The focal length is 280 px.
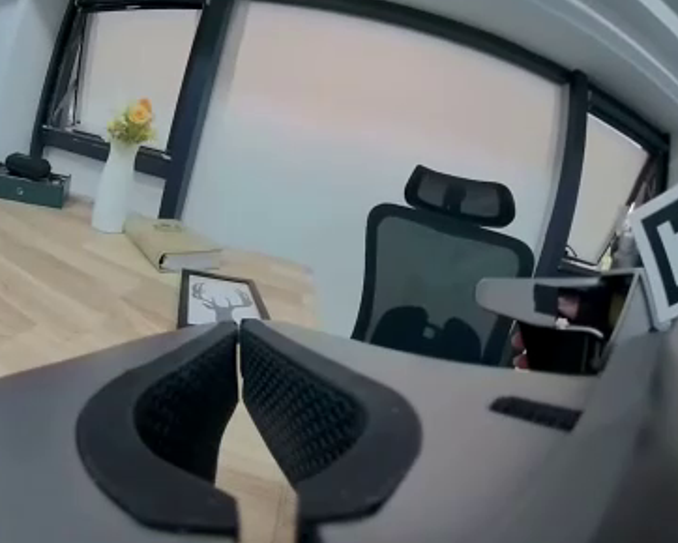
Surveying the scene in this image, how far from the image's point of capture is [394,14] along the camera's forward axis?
0.890 meters

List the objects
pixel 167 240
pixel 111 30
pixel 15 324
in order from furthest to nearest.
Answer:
pixel 111 30 → pixel 167 240 → pixel 15 324

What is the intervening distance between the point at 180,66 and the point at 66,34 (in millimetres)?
756

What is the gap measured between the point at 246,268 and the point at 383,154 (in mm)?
750

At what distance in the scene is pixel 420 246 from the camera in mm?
882

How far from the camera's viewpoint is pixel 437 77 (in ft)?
3.391

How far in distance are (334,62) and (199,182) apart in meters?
0.772

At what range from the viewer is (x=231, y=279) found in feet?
1.816

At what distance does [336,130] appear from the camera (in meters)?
1.049

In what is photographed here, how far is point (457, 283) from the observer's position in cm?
86.5

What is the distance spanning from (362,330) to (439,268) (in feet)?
0.921

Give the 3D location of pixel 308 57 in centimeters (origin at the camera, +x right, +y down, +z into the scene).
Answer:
(-7.1, -85.8, 94.3)

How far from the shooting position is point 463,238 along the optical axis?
88.2cm

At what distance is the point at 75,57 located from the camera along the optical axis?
2.430 ft

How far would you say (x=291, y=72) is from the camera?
95.4 centimetres

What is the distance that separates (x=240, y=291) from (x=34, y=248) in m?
0.412

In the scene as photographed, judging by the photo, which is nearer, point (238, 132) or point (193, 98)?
point (193, 98)

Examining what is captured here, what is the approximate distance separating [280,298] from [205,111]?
877mm

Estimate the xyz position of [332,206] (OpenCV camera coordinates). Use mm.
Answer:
(-20, -255, 1137)

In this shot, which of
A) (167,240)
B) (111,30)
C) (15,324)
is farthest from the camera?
(111,30)

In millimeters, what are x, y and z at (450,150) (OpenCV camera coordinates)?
(483, -465, 1129)

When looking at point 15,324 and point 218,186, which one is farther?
point 218,186
